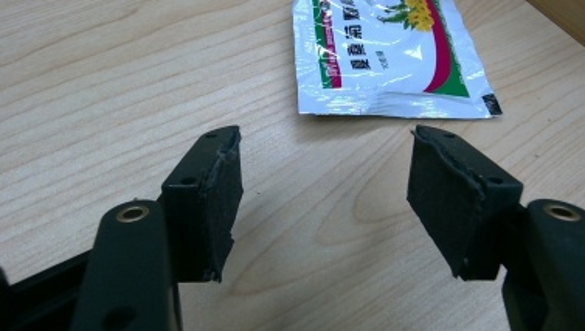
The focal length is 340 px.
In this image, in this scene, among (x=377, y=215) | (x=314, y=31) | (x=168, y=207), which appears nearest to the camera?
(x=168, y=207)

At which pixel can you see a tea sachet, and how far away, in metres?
[387,47], 0.136 metres

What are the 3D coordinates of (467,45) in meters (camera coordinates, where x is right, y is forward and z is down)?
(0.078, 0.145, -0.053)

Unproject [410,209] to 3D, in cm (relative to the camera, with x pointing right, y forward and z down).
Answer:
(4.2, 11.7, 1.5)

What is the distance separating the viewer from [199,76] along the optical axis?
0.451 ft

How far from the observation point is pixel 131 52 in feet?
0.47

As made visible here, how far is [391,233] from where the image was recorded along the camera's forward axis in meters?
0.11

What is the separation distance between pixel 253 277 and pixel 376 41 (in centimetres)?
10.3

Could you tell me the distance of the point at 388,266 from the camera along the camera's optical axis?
0.357 ft

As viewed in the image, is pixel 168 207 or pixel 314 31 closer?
pixel 168 207

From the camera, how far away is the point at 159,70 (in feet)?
0.45

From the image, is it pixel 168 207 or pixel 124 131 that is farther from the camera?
pixel 124 131

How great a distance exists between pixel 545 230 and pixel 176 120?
11.7 cm

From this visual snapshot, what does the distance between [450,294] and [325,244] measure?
43mm

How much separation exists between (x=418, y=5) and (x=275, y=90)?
0.07 meters

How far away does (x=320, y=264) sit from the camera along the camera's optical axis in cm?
10.8

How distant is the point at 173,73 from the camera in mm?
138

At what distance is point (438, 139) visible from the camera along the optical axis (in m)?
0.08
